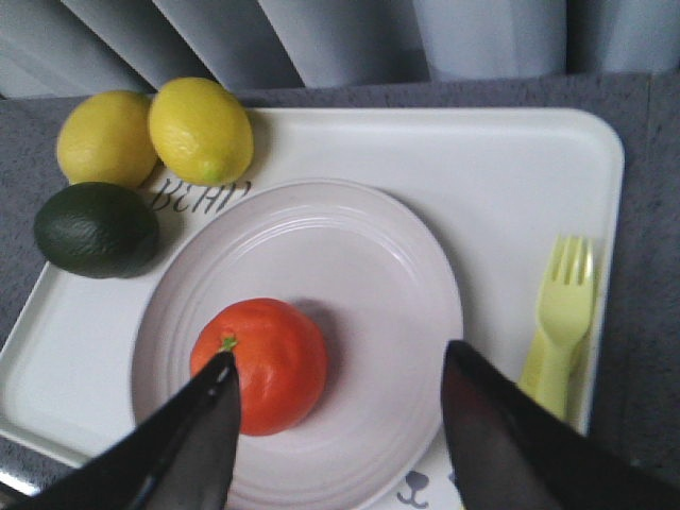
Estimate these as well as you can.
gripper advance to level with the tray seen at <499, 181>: 20.4cm
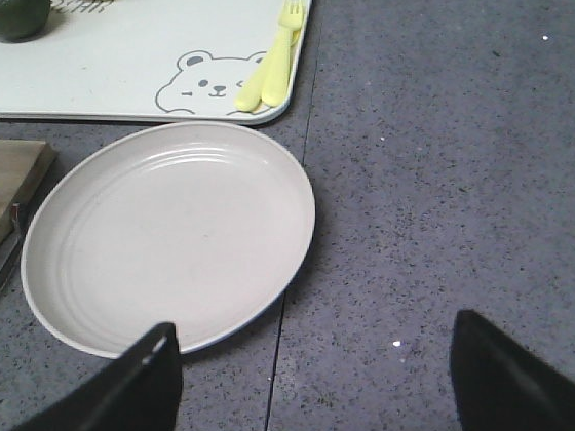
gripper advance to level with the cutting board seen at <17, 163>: 29.9cm
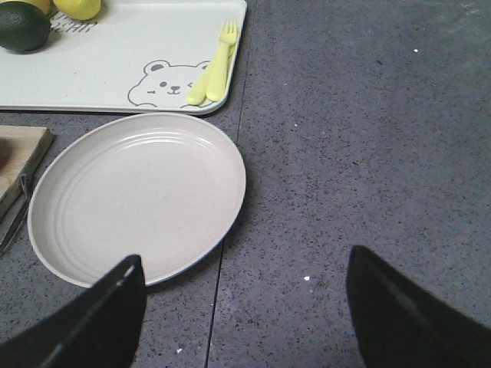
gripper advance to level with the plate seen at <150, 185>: 25.4cm
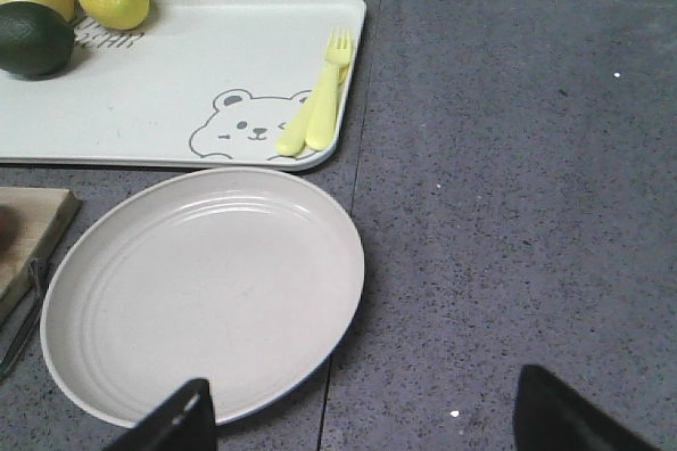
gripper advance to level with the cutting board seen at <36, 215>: 29.6cm
